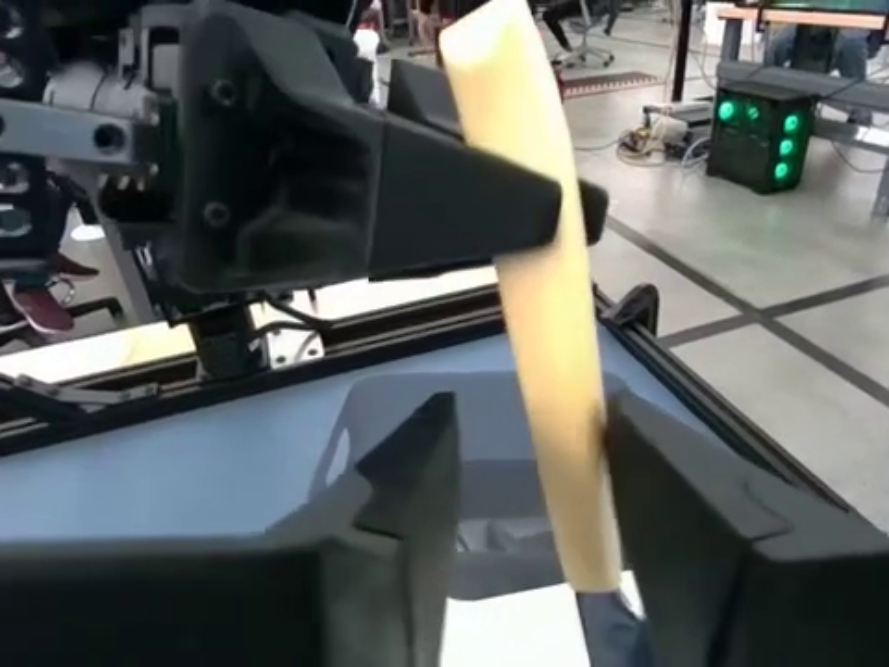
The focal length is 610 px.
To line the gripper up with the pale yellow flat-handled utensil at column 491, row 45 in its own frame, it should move 0.7 cm to the left and 6.5 cm up.
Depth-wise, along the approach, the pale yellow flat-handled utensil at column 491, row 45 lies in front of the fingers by 2.0 cm.
